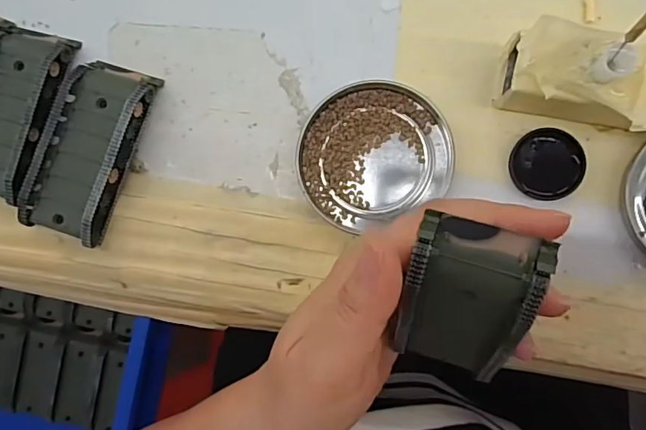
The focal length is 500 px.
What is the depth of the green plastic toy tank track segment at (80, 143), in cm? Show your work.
Edges: (118, 66), (55, 230)
Actual size ≈ 9.5 cm
Size in pixels = √((118 - 55)² + (230 - 66)²) = 176 px
Depth = focal length × actual size / size in pixels = 500 × 9.5 / 176 = 27.0 cm
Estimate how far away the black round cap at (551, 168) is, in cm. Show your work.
Edges: (507, 164), (586, 164)
Actual size ≈ 4.0 cm
Size in pixels = 586 - 507 = 79 px
Depth = focal length × actual size / size in pixels = 500 × 4.0 / 79 = 25.3 cm
